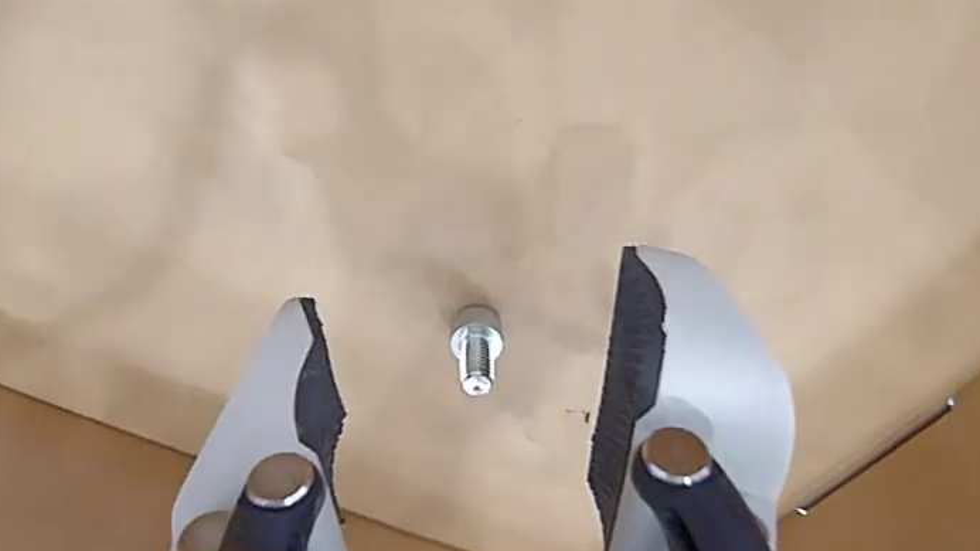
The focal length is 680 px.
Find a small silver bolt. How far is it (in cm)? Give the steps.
Pixel: (472, 354)
Endpoints: (476, 305), (476, 395)
Span in the image = 395 − 305 = 90 px
Actual span ≈ 2.1 cm
Distance from the camera = focal length × actual span ÷ span in the image = 680 × 2.1 ÷ 90 = 15.9 cm
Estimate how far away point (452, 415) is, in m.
0.18
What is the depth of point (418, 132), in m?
0.13
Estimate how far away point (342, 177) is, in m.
0.14
